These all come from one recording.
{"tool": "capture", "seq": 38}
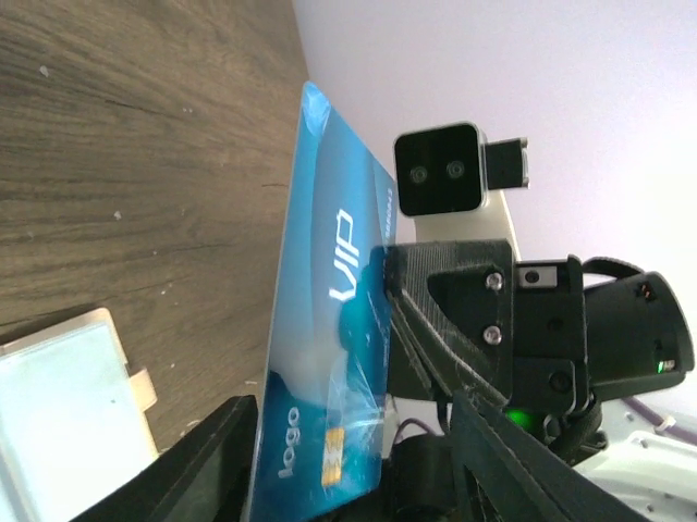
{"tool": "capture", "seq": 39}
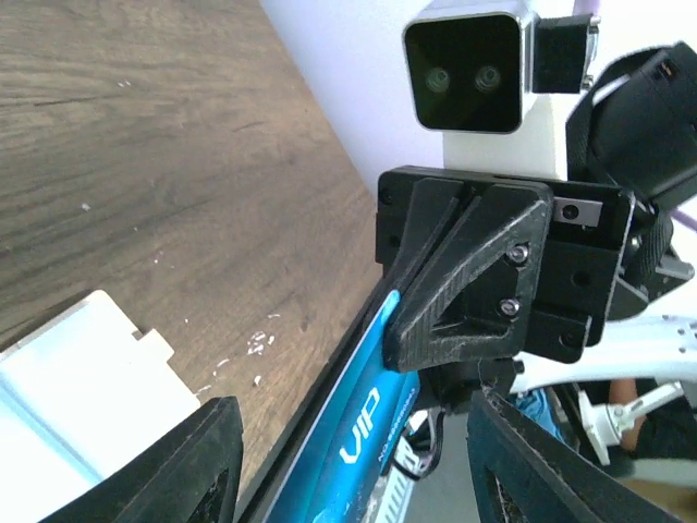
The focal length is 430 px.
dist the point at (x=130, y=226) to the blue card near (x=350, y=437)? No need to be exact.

27 cm

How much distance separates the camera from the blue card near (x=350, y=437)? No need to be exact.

11 cm

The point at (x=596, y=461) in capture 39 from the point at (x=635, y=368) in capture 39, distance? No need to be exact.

106 cm

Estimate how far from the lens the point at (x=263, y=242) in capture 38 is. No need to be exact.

43 cm

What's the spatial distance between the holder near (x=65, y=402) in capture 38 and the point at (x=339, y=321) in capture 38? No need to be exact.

17 cm

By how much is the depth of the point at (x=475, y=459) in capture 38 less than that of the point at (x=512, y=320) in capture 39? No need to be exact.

8 cm

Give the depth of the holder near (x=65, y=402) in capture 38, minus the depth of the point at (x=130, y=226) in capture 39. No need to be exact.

-11 cm

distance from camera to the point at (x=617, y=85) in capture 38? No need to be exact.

59 cm

